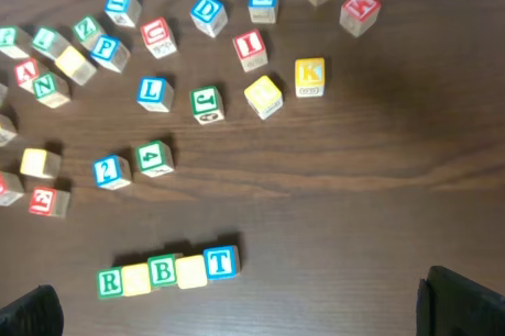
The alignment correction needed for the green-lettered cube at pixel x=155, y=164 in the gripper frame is 85 millimetres to the left and 77 millimetres down.
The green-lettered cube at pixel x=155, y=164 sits 311 millimetres from the gripper's fingertips.
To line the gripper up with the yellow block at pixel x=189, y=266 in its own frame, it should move 45 millimetres to the left and 162 millimetres down.
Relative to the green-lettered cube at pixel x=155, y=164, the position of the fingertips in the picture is lower.
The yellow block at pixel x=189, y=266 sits 278 millimetres from the gripper's fingertips.
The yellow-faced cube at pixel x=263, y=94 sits 313 millimetres from the gripper's fingertips.
